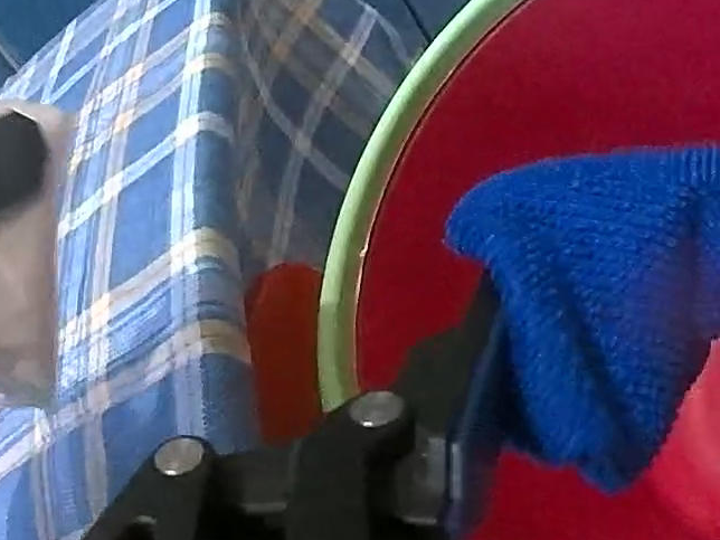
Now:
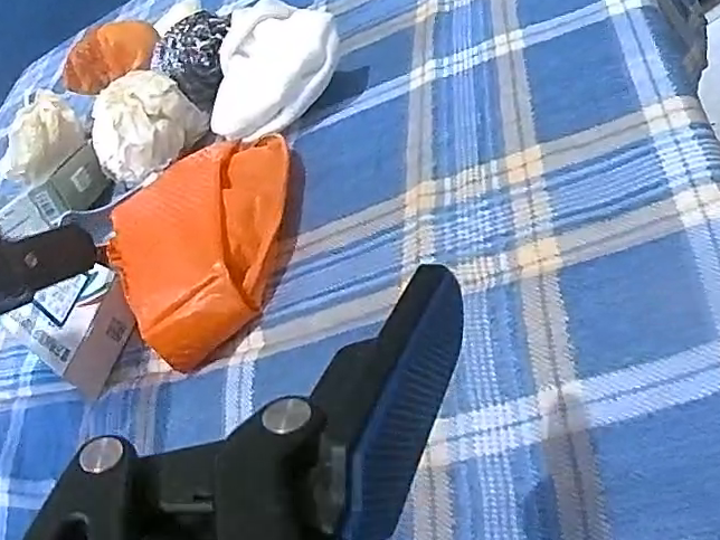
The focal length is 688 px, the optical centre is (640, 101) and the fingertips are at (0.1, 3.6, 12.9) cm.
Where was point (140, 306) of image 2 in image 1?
out of view
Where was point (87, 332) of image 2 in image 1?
out of view
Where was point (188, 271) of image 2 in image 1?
out of view
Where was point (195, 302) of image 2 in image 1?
out of view
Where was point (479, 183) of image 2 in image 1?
[76, 333]
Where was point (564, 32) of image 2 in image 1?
[145, 171]
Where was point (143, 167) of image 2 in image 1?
out of view
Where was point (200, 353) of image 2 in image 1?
out of view
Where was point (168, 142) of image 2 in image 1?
out of view
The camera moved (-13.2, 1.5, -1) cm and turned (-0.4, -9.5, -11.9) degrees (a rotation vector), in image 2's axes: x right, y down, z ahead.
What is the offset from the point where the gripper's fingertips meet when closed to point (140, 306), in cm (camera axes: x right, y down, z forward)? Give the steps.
In image 1: out of view, so can't triangulate
Depth ≈ 17.7 cm
Right of the camera ≈ -16.7 cm
Down from the camera ≈ 6.8 cm
Offset = (right, down, depth) − fingertips = (-16.7, 6.8, 17.7) − (0.1, 3.6, 12.9) = (-16.8, 3.2, 4.8) cm
If I closed now, would that point be between the fingertips? no
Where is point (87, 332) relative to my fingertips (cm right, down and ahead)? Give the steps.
In image 1: out of view, so can't triangulate
Depth ≈ 18.4 cm
Right of the camera ≈ -20.7 cm
Down from the camera ≈ 8.6 cm
Offset = (right, down, depth) − fingertips = (-20.7, 8.6, 18.4) − (0.1, 3.6, 12.9) = (-20.8, 5.0, 5.5) cm
If I closed now, would that point be between the fingertips? no
